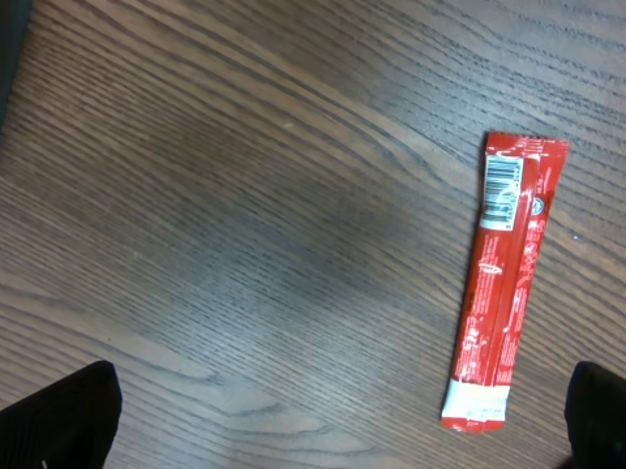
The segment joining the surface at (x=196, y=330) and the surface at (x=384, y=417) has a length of 0.11 metres.
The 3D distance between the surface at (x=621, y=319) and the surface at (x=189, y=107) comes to 0.24 metres.
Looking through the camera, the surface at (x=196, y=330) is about 0.23 metres away.
